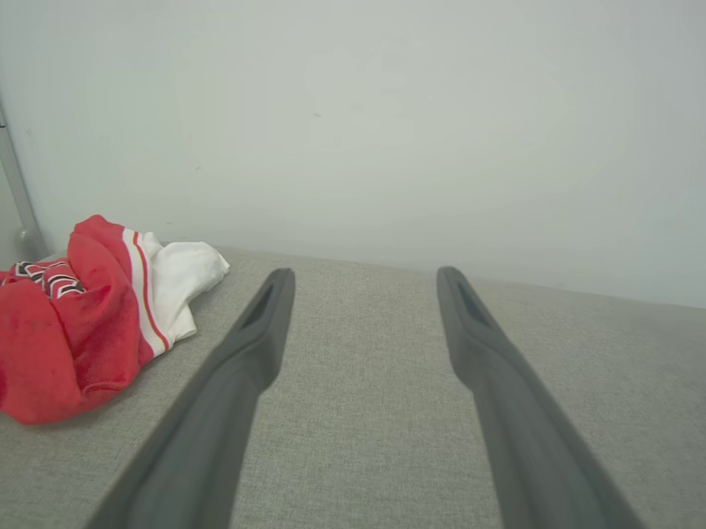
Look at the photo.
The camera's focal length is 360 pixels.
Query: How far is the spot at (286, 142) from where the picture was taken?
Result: 612 mm
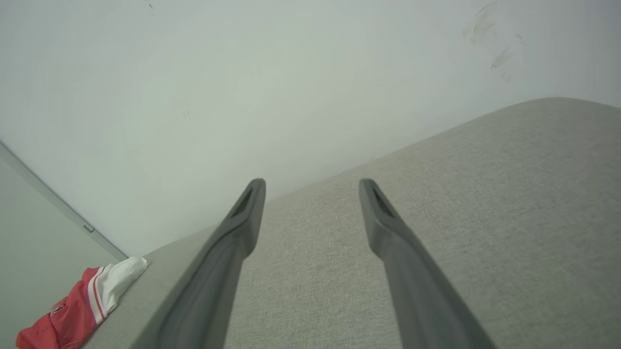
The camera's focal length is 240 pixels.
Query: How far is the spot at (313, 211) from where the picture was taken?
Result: 394 mm
